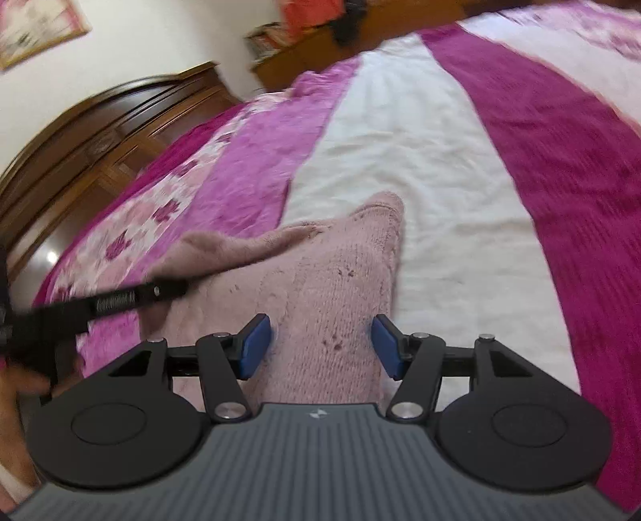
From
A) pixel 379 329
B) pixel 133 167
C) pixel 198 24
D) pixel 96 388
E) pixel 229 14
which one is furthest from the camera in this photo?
pixel 229 14

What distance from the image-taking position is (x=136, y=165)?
3.444 ft

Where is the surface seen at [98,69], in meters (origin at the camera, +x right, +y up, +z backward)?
(-1.107, 0.907, -0.981)

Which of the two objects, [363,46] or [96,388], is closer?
[96,388]

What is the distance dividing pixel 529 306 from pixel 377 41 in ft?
7.301

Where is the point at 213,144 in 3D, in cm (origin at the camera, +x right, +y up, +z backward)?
(-38.6, 38.5, -100.1)

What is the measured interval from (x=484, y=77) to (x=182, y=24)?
2.135 metres

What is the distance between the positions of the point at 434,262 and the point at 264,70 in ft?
8.118

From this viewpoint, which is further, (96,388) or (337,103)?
(337,103)

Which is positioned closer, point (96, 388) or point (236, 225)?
point (96, 388)

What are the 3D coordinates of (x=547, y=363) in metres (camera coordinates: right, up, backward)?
(0.117, -0.058, -0.113)

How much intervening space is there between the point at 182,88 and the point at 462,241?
70.54 inches

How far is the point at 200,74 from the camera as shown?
1570 mm

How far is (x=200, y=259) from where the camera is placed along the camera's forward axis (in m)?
0.232

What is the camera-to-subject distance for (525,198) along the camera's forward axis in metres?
0.210

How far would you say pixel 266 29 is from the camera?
2027 mm

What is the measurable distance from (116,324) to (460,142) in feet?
1.981

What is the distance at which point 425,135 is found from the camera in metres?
0.359

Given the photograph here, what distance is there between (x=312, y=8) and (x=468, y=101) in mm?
2149

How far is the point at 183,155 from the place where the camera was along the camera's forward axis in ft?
3.313

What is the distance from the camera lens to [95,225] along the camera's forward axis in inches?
26.40

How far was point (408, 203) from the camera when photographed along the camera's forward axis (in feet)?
0.931

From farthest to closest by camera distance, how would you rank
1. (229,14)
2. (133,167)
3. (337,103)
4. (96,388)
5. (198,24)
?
(229,14) > (198,24) > (133,167) > (337,103) > (96,388)
